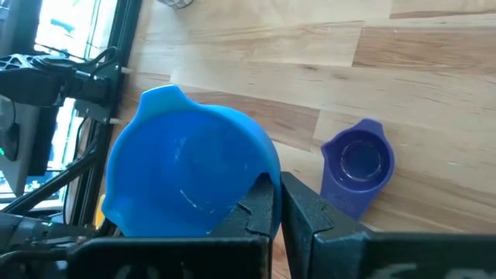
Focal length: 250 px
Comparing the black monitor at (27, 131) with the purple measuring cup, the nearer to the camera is the purple measuring cup.
